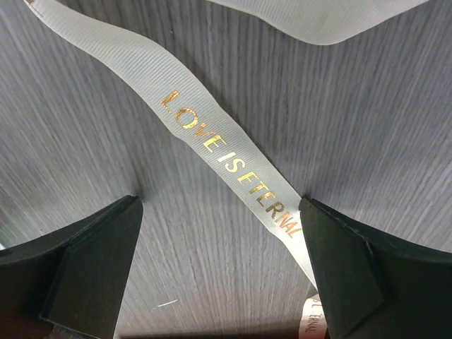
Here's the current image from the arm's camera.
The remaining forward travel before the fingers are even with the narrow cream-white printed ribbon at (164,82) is 1.5 cm.
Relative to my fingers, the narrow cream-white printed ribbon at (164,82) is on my left.
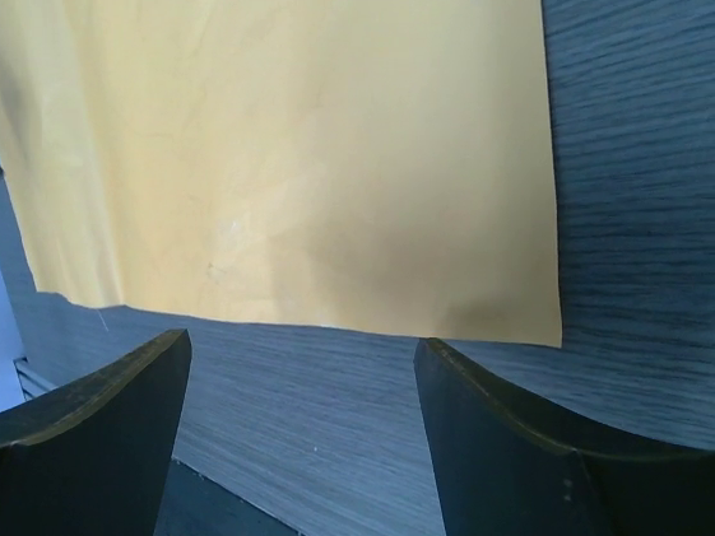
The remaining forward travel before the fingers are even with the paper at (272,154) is 8.5 cm.
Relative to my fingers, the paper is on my left.
